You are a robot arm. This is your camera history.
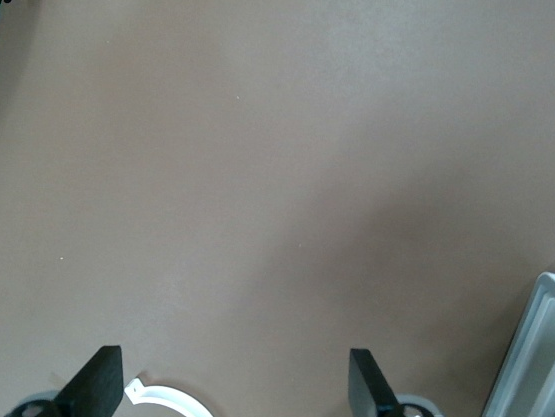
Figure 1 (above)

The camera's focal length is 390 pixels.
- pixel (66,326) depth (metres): 0.54
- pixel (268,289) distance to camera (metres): 0.44
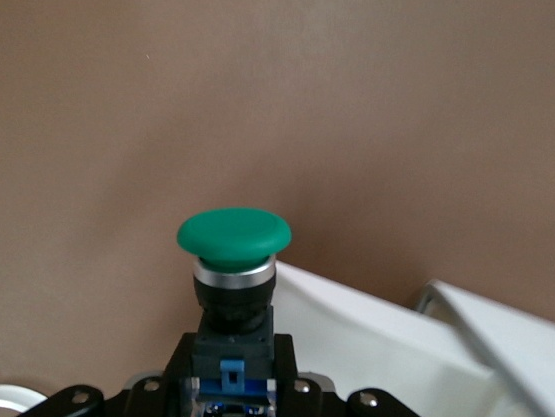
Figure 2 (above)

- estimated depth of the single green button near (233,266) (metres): 0.13
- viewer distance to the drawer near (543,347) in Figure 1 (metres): 0.34
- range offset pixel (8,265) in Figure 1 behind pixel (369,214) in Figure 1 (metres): 0.14
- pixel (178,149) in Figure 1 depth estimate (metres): 0.42
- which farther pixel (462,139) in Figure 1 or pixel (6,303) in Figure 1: pixel (6,303) in Figure 1
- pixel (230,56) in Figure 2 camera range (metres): 0.34
